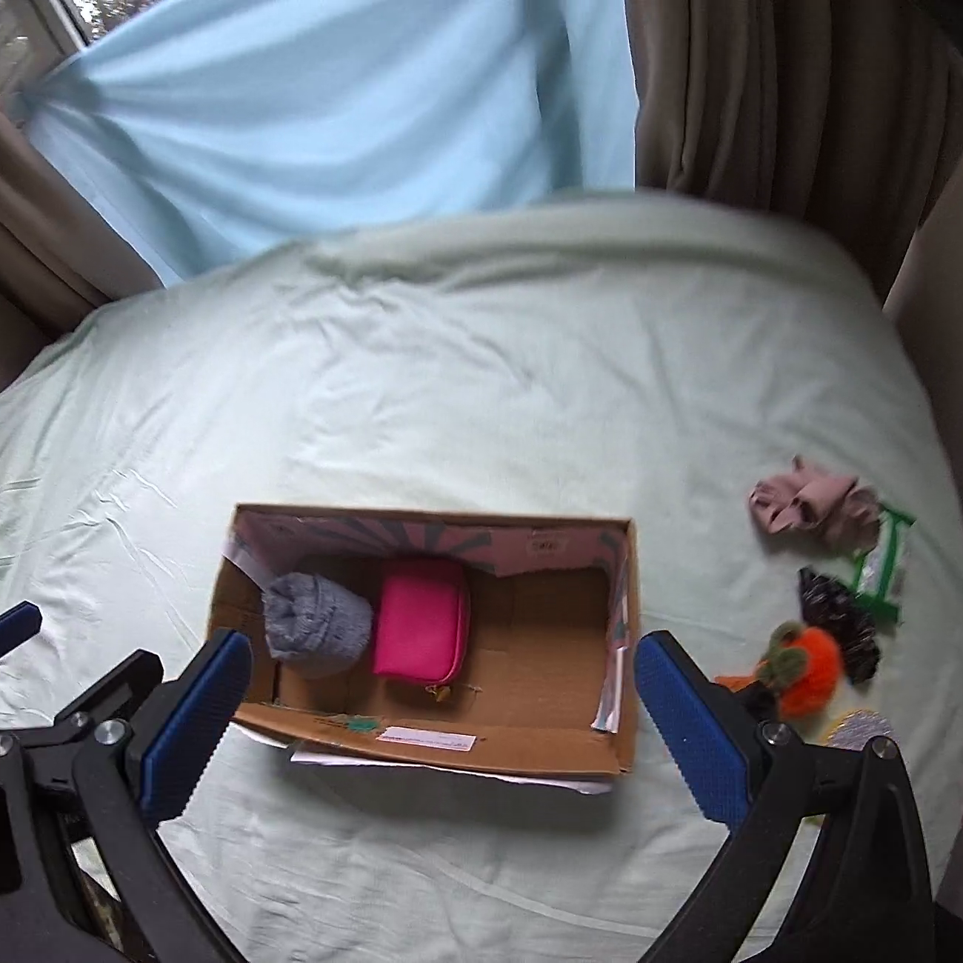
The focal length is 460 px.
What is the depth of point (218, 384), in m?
0.59
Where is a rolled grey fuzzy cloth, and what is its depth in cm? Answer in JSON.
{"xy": [316, 619], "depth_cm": 33.2}
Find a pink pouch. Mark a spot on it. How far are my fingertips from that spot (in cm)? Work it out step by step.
Where the fingertips would meet: pixel (442, 632), depth ≈ 12.9 cm
Pink pouch: pixel (420, 627), depth ≈ 34.7 cm
Ahead = object depth − fingertip depth = 34.7 − 12.9 = 21.8 cm
Right of the fingertips ≈ -1.5 cm
Down from the fingertips ≈ 5.7 cm
Total distance = √(ahead² + right² + down²) = √(21.8² + (-1.5)² + 5.7²) = 22.6 cm
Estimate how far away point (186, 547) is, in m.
0.48
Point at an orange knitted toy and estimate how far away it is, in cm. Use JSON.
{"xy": [809, 667], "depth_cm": 23.5}
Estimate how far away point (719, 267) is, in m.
0.44
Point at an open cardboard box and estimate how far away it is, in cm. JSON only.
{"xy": [624, 712], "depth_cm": 24.5}
